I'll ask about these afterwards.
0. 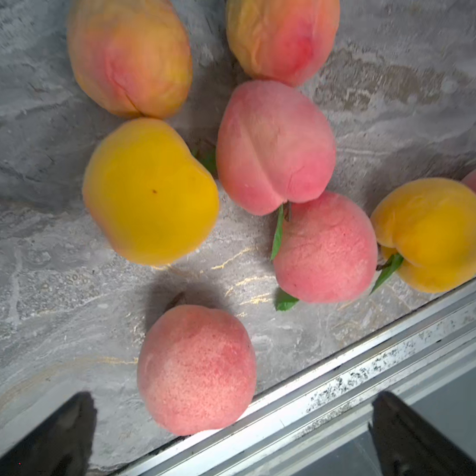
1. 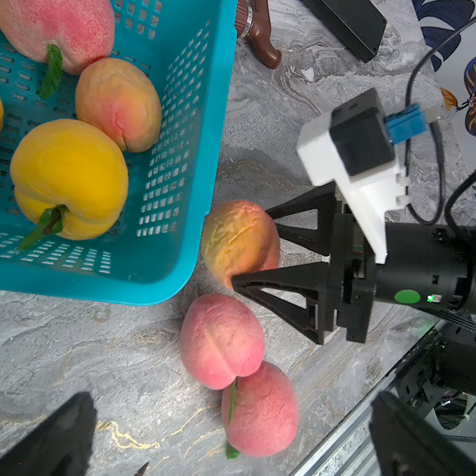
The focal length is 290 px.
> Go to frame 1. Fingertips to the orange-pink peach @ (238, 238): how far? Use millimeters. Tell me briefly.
Close to 149 mm.
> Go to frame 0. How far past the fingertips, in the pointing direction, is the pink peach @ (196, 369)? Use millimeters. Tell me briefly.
It's 62 mm.
